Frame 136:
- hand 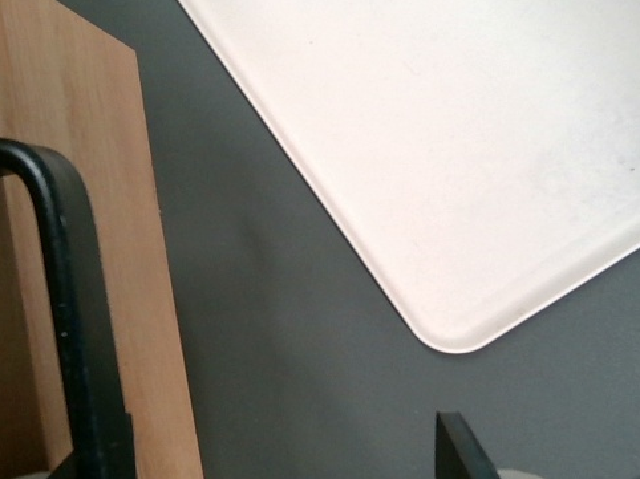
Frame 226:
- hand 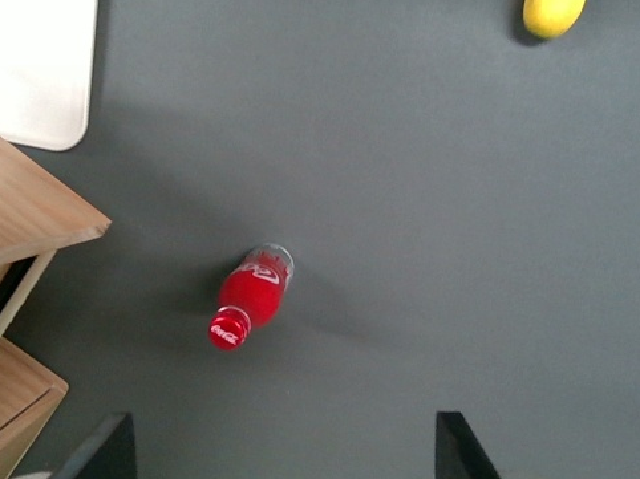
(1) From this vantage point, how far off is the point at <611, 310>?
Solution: Looks like 544 mm.
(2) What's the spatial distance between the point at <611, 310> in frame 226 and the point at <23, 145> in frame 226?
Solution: Best guess: 651 mm.
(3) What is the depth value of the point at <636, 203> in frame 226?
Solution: Depth: 519 mm.
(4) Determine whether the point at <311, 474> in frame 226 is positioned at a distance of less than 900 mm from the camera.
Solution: yes
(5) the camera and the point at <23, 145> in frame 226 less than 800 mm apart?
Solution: yes
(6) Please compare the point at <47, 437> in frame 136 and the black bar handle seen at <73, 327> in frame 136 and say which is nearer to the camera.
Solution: the black bar handle seen at <73, 327> in frame 136
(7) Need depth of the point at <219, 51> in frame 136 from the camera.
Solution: I'd estimate 386 mm.
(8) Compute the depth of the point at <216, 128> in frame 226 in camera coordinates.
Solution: About 526 mm.
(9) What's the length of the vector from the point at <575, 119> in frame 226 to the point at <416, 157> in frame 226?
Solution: ~159 mm
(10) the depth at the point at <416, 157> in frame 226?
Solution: Approximately 521 mm.
